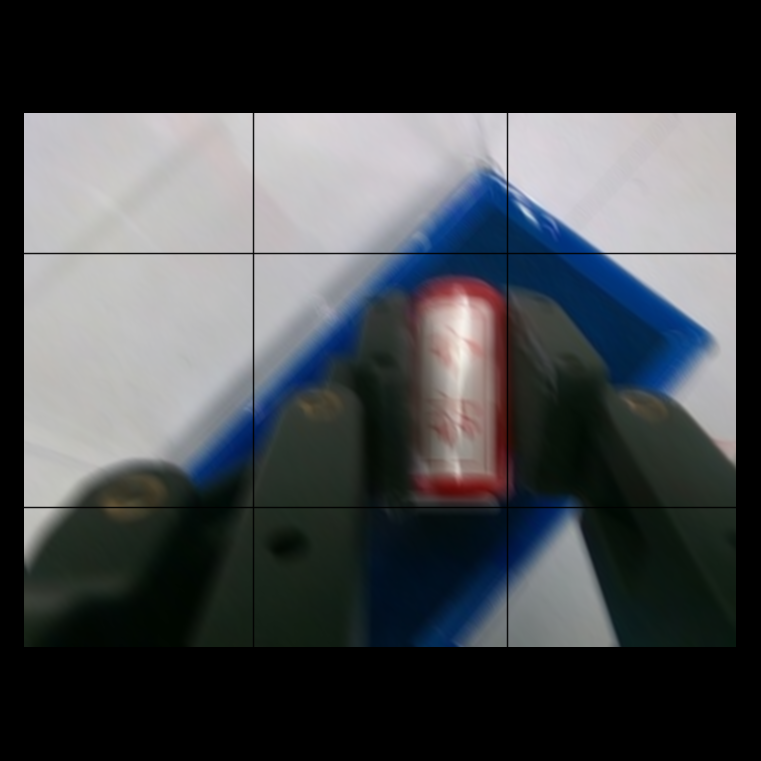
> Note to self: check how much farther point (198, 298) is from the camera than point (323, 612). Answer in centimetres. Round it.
12 centimeters, approximately.
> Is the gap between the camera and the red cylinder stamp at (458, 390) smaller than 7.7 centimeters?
nope
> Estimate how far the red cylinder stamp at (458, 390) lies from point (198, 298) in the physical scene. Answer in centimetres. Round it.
I'd say 10 centimeters.
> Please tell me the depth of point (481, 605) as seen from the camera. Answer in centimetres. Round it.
I'd say 12 centimeters.
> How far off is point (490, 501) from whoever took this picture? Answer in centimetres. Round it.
Its depth is about 10 centimeters.
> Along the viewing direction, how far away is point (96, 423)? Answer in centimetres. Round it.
16 centimeters, roughly.
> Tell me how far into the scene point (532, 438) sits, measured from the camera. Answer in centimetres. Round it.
It's 9 centimeters away.
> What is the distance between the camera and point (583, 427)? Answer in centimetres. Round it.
Somewhere near 8 centimeters.
